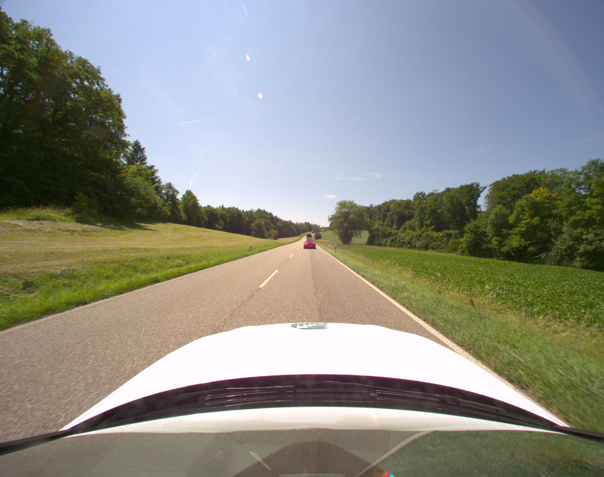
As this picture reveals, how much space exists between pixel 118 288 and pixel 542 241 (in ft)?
212

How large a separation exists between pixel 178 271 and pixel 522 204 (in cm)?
6322

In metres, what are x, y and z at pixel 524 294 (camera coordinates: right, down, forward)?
(11.82, 3.04, 12.26)

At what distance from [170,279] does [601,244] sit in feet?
186

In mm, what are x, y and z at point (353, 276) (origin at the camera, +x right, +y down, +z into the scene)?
(1927, 1561, 9187)

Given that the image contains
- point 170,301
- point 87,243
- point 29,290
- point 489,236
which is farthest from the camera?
point 489,236

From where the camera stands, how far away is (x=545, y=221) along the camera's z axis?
44.6 m

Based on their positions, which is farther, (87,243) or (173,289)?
(87,243)

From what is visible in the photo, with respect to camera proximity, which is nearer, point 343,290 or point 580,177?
point 343,290

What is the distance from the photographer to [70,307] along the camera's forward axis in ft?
16.4

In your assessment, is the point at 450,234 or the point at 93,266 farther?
the point at 450,234

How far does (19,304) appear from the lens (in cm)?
496

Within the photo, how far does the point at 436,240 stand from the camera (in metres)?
72.4

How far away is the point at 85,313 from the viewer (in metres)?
4.68

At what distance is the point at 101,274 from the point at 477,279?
21928mm

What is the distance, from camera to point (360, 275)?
30.6ft

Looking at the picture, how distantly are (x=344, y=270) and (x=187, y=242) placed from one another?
21914 millimetres

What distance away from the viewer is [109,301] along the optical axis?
220 inches

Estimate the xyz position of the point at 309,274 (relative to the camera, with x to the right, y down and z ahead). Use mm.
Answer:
(127, 1560, 9652)

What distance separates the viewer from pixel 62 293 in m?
5.41

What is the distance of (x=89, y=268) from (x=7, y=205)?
3148cm

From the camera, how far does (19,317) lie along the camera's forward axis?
421cm

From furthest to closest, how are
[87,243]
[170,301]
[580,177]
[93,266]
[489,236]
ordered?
[489,236]
[580,177]
[87,243]
[93,266]
[170,301]
